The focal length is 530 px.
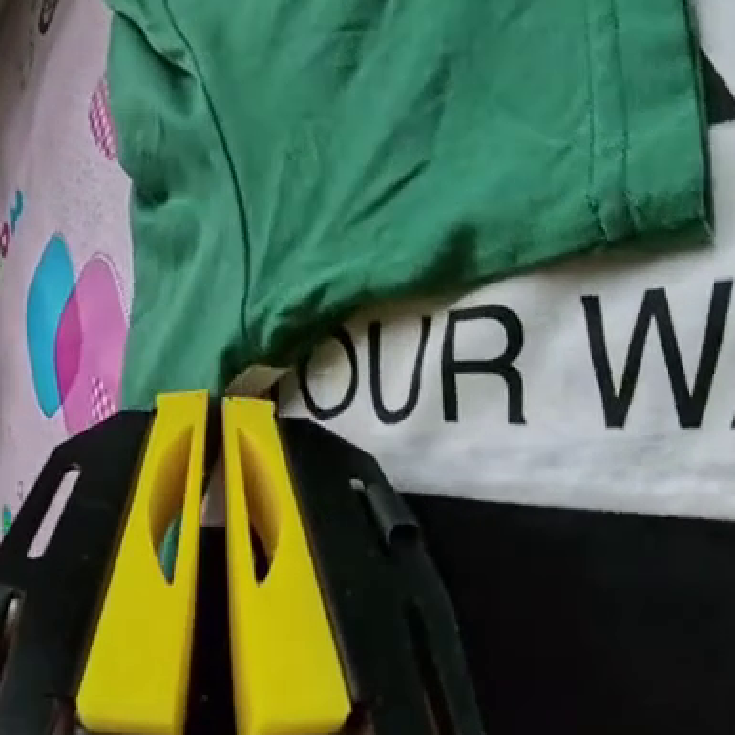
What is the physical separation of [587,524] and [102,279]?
26.9 centimetres

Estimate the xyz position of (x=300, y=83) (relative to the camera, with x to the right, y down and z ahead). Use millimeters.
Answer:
(-17, -90, 157)

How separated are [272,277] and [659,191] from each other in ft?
0.353

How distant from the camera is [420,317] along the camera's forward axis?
0.143 meters

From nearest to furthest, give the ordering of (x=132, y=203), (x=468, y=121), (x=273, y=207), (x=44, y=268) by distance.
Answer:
(x=468, y=121), (x=273, y=207), (x=132, y=203), (x=44, y=268)

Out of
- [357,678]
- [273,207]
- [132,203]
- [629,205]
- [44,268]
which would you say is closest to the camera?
[357,678]

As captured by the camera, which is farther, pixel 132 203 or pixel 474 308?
pixel 132 203

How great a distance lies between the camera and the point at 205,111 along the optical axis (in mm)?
186

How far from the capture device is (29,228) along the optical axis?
0.375m

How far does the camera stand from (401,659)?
0.067 metres

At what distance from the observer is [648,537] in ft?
0.348

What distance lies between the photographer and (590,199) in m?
0.106

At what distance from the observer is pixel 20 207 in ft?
1.308

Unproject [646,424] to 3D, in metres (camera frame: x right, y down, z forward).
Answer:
(0.059, 0.011, 0.108)

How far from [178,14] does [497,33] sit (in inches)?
5.99

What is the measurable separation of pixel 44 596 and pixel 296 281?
113mm

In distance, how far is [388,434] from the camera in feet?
0.493

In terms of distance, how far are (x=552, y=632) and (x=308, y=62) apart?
6.80 inches

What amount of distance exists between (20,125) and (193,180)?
1.214 ft

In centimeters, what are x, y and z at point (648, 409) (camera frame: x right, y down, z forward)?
(5.9, 0.8, 10.7)

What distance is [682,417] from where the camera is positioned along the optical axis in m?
0.103

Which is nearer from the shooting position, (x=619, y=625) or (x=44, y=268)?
(x=619, y=625)

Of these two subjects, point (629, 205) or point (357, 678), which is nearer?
point (357, 678)
